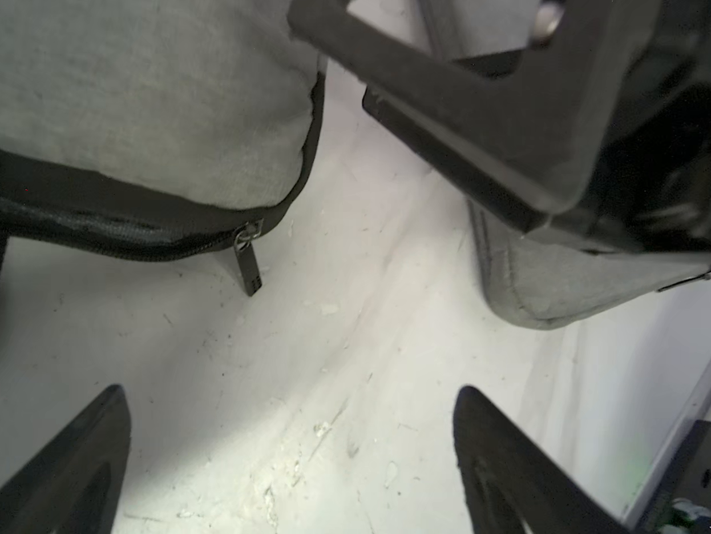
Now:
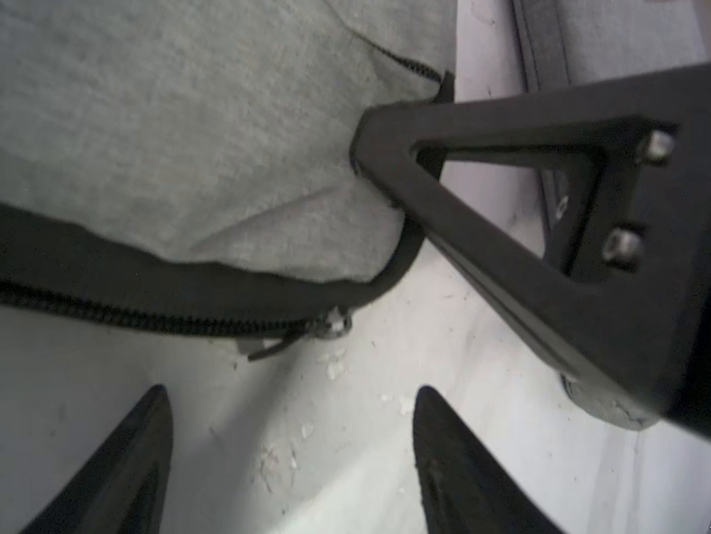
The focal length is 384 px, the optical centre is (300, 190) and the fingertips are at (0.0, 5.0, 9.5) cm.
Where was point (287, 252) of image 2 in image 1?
[220, 188]
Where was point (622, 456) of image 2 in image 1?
[558, 364]
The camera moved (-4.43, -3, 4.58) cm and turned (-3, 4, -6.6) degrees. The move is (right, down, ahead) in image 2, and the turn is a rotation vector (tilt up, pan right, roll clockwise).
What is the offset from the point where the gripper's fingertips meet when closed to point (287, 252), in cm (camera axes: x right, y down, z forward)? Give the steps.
Match in image 1: (220, 188)
Lens distortion: small
With the camera's turn undone = (220, 188) rotated by (3, -4, 6.6) degrees = (193, 157)
Disparity in y = 157 - 252 = -95 px
Pixels from centre = 157 - 190 = -33 px
Depth = (focal length · move down - pixels from centre · move ahead) / disparity = (384 · (-3) - (-33) · 4.58) / (-95) = (-1152 - (-151.14)) / (-95) = -1000.86 / (-95) = 10.5 cm
Right of the camera = (x - centre x) · depth / focal length = (287 - 300) · 10.5 / 384 = -0.4 cm
Down from the camera = (y - centre y) · depth / focal length = (252 - 190) · 10.5 / 384 = 1.7 cm
From the fingertips = (right, down, depth) - fingertips = (-0.4, 1.7, 10.5) - (0.0, 5.0, 9.5) = (-0.4, -3.3, 1.0) cm
Is that point where the fingertips would close? no
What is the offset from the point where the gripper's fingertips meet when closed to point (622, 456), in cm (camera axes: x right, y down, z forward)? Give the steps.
Match in image 1: (558, 364)
Lens distortion: small
With the camera's turn undone = (558, 364) rotated by (3, -4, 6.6) degrees = (497, 359)
Disparity in x = 497 - 622 = -125 px
Pixels from centre = 497 - 300 = 197 px
Depth = (focal length · move right - pixels from centre · move ahead) / disparity = (384 · (-4.43) - 197 · 4.58) / (-125) = (-1701.12 - 902.26) / (-125) = -2603.38 / (-125) = 20.8 cm
Right of the camera ≈ 17.5 cm
Down from the camera ≈ 13.5 cm
From the fingertips = (right, down, depth) - fingertips = (17.5, 13.5, 20.8) - (0.0, 5.0, 9.5) = (17.5, 8.5, 11.3) cm
Is that point where the fingertips would close? no
